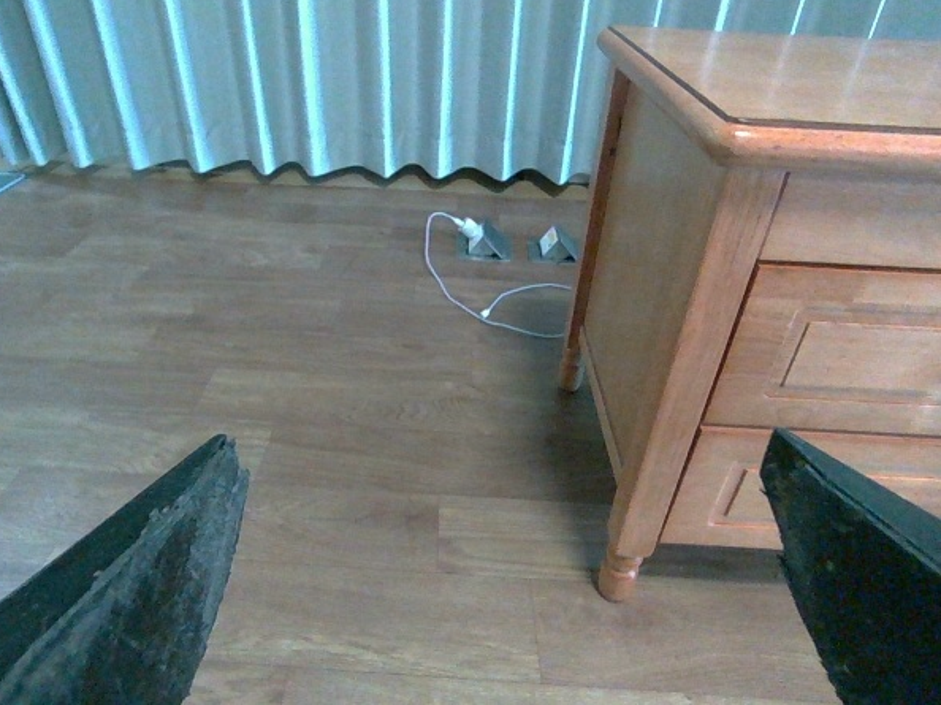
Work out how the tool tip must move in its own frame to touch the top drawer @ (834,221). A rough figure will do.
Right by 10 in, down by 3 in and forward by 12 in
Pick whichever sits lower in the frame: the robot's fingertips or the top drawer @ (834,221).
The robot's fingertips
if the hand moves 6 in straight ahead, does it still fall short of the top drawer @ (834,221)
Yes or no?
Yes
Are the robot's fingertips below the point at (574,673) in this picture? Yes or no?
No
